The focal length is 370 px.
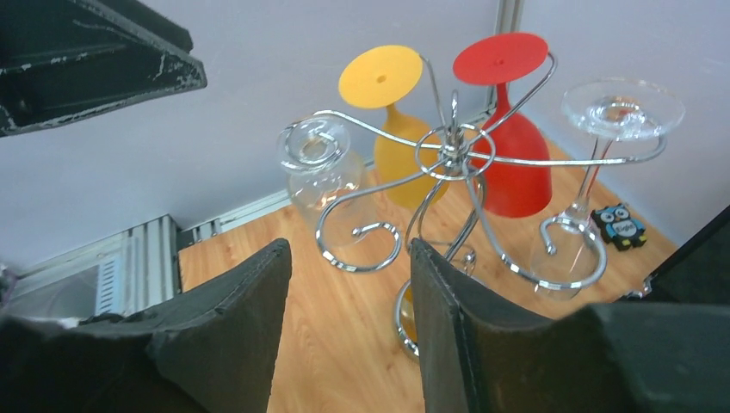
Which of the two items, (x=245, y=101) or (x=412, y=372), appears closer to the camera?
(x=412, y=372)

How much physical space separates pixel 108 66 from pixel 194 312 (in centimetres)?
14.2

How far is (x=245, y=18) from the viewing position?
523mm

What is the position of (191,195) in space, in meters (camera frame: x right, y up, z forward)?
(-0.326, 0.017, 0.706)

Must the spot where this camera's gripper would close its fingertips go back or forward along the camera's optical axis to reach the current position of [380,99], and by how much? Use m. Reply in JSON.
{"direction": "forward", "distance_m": 0.157}

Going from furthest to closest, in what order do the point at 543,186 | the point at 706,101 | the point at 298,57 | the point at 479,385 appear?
the point at 298,57, the point at 706,101, the point at 543,186, the point at 479,385

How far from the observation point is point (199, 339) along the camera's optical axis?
0.07m

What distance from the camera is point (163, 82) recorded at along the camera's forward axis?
176 mm

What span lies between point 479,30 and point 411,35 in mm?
142

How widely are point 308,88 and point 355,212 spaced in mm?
397

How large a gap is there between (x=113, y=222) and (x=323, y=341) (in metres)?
0.47

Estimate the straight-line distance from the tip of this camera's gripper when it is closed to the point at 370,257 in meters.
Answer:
0.45

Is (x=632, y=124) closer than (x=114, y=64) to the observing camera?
No

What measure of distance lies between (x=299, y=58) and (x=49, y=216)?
1.666 ft

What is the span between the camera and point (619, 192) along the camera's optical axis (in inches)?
23.51

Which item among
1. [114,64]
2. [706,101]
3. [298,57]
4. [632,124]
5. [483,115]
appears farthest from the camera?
[483,115]

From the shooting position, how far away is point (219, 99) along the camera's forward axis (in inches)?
23.35

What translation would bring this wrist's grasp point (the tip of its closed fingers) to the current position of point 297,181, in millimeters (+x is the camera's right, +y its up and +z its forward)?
(-44, 35, 138)

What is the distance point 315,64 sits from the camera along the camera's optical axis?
2.006 feet

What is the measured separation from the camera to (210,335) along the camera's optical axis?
7.1 cm

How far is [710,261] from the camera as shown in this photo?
0.41 m

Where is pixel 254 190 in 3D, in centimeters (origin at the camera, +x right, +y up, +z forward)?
(-21.8, 2.8, 75.4)

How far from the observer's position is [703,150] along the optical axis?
17.94 inches

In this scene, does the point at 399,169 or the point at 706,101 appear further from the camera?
the point at 706,101

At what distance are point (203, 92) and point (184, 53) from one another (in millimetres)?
442

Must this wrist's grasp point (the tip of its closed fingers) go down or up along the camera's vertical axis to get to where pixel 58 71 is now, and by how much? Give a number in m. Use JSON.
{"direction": "up", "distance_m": 0.074}

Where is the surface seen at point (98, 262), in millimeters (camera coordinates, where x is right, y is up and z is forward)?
(-481, -107, 670)
